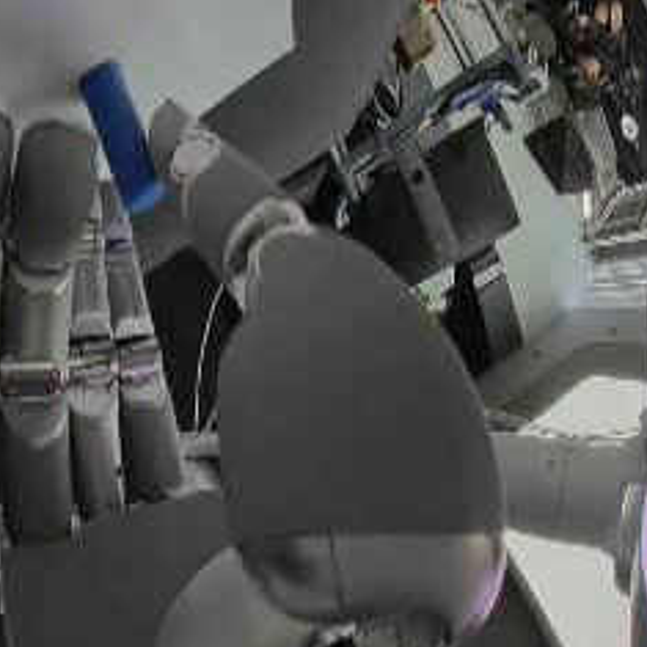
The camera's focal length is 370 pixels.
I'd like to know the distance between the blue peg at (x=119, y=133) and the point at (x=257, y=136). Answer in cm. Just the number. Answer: 24
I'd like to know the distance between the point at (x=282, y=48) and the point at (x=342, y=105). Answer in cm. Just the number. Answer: 24
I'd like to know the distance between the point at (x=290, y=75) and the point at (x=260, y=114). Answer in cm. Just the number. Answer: 4
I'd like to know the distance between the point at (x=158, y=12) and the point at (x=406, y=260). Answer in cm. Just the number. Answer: 121
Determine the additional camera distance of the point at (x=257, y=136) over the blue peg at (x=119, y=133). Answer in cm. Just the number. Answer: 22
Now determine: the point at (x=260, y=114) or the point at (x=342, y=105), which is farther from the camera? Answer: point at (x=342, y=105)
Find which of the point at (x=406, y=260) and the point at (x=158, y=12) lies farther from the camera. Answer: point at (x=406, y=260)
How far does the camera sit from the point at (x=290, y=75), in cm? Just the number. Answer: 24
